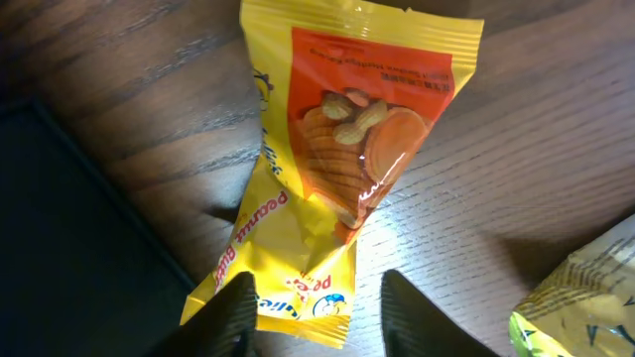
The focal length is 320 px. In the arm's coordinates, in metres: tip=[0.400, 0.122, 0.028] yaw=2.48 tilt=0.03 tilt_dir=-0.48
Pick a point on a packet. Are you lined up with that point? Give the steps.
Packet: pixel (364, 64)
Going straight down, the gripper lands at: (314, 291)
Offset right in the image: about 0.011 m
Offset up in the image: about 0.063 m
Image right, in the arm's axes = (cos(yaw), sin(yaw)) = (cos(2.48), sin(2.48)) = (-0.789, 0.614)
Image up, in the arm's axes = (-sin(yaw), cos(yaw)) = (-0.614, -0.789)
Move = offset right * image right + offset up * image up = 0.011 * (-0.789, 0.614) + 0.063 * (-0.614, -0.789) = (-0.047, -0.043) m
New position = tip + move = (0.400, 0.122) + (-0.047, -0.043) = (0.353, 0.079) m
Distance to move = sqrt((-0.047)^2 + (-0.043)^2) = 0.064 m
Lined up (within 0.02 m)? 0.064 >= 0.02, so no
